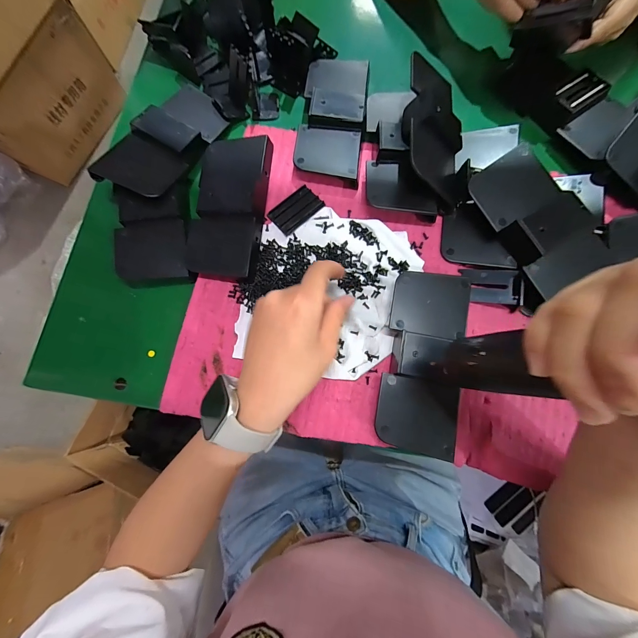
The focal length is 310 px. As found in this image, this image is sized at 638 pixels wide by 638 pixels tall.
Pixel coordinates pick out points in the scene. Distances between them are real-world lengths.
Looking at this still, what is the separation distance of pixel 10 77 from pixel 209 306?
4.196ft

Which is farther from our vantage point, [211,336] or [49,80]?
[49,80]

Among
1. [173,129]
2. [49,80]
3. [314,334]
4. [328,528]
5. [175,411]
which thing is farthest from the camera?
[49,80]

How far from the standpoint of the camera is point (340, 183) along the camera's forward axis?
346 millimetres

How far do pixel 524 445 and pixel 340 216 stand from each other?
28.1 centimetres

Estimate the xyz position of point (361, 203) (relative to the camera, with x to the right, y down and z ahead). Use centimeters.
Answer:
(4.6, -12.6, 33.9)

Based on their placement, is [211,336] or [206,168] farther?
[206,168]

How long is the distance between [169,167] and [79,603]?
0.379 metres

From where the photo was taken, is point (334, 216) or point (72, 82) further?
point (72, 82)

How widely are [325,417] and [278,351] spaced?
0.348ft

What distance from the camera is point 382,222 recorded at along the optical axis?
0.328 m

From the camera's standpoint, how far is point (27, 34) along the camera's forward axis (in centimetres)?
91.5

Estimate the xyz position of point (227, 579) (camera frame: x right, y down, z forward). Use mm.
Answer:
(-116, 331, 394)

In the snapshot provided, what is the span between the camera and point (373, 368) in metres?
0.299

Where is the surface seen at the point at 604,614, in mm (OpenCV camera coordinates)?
(197, 204, 214)

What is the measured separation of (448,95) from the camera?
0.357 meters

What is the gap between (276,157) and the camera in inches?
14.01

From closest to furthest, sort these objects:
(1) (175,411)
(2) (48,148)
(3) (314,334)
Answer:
(3) (314,334) < (1) (175,411) < (2) (48,148)

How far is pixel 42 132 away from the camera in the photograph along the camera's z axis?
1153mm

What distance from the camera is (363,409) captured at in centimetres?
29.4

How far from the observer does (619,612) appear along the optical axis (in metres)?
0.211

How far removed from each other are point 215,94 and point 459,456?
0.494 meters

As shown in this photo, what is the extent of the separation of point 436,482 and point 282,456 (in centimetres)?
24.4
